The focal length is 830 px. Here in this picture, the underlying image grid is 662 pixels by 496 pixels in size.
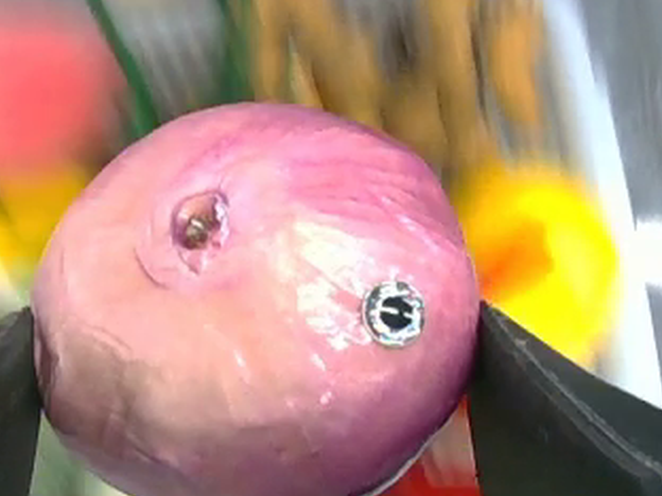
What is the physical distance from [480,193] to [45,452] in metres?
0.182

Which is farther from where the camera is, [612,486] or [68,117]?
[68,117]

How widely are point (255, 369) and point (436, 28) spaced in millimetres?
213

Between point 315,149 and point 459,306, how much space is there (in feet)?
0.110

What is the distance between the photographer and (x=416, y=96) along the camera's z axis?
0.306m

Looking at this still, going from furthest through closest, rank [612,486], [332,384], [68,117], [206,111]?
1. [68,117]
2. [206,111]
3. [332,384]
4. [612,486]

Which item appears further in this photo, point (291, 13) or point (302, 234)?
point (291, 13)

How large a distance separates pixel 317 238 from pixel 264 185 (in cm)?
1.2

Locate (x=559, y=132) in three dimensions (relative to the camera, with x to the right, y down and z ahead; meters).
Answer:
(0.092, -0.047, 0.343)

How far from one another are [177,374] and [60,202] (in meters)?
0.247

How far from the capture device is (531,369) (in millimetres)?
114

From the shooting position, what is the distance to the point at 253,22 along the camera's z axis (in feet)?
1.069

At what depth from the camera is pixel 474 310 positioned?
137mm

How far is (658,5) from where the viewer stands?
1.475ft

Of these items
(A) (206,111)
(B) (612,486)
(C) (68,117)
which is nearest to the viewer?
(B) (612,486)

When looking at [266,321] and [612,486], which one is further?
[266,321]

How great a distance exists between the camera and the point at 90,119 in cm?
31.6

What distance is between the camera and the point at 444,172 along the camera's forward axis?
1.046ft

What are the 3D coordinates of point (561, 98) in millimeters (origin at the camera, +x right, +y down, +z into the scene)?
(92, -61, 341)

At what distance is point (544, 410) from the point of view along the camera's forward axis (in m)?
0.107

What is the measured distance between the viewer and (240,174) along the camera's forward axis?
0.421 ft

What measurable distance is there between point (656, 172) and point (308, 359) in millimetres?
367

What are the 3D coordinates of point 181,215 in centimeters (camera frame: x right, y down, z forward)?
(-2.3, -0.5, 12.5)
